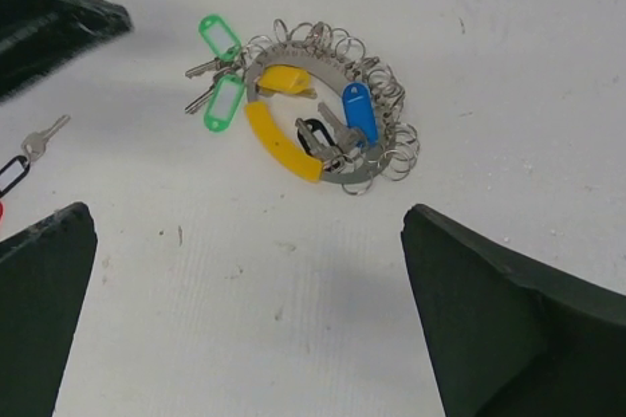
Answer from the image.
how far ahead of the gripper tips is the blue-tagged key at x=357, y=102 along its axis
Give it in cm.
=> 18.8
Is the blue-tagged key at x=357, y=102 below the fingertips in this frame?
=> no
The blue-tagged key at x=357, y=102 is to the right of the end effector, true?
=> yes
